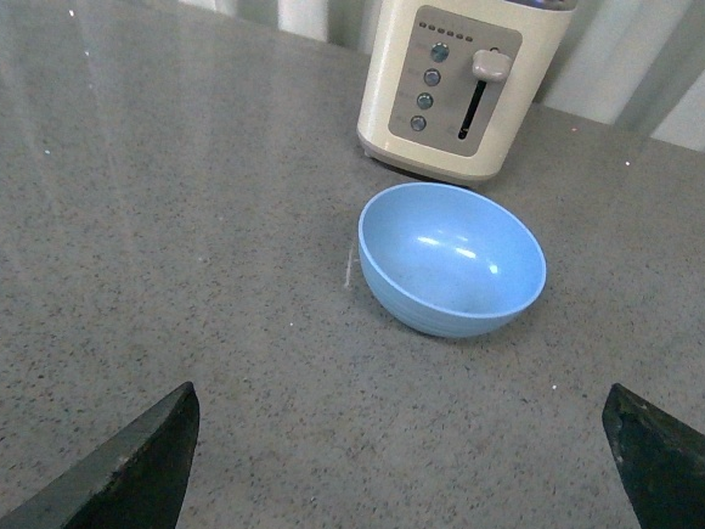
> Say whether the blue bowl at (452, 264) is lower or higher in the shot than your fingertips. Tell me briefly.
The blue bowl at (452, 264) is higher in the shot.
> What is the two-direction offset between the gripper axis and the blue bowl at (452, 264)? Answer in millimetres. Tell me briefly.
Move the gripper 74mm to the right and 103mm down.
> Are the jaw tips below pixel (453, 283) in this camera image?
Yes.
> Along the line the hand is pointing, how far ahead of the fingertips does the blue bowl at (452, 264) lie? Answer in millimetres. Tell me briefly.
Roughly 276mm ahead of the tips.
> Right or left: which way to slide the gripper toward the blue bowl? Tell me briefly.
Right.
